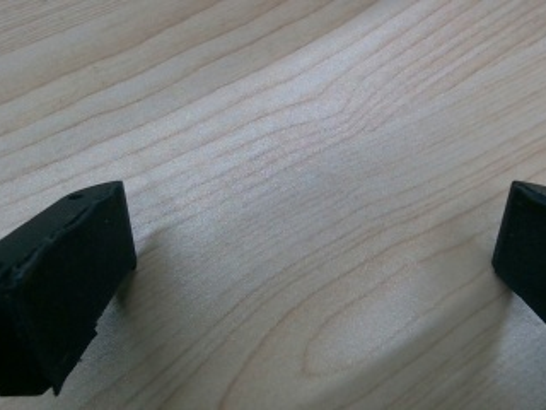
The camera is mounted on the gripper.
Tell me the distance from the viewpoint to the surface at (273, 123). In cm, please.
Answer: Around 11.3 cm.
distance camera the surface at (458, 366)
In cm, please.
Answer: Around 8.6 cm.
Could you work out the distance between the surface at (483, 216) and the surface at (519, 357)? In cm, please.
Answer: Around 3.6 cm.
Could you estimate how far the surface at (519, 357) is from the camera? In cm, please.
Answer: Around 8.6 cm.
